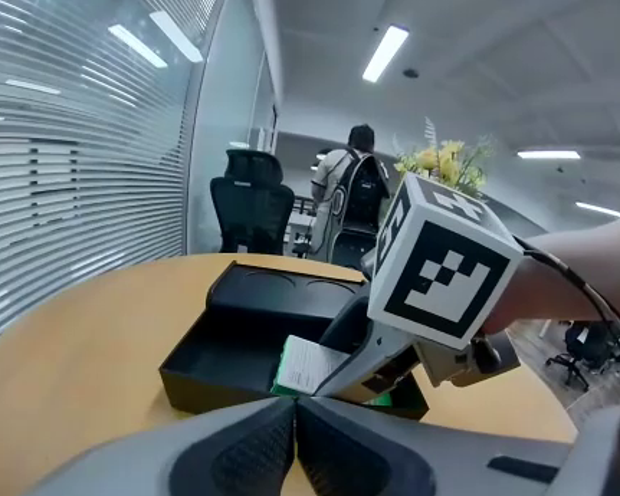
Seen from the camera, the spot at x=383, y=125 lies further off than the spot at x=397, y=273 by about 3917 millimeters.
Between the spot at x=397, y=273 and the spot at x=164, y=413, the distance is 226 millimeters.
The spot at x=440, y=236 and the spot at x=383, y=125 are 4792 millimeters apart.
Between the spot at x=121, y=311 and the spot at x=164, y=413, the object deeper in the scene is the spot at x=121, y=311.
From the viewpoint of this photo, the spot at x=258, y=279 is 340 millimeters away.
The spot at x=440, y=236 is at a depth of 99 millimeters.
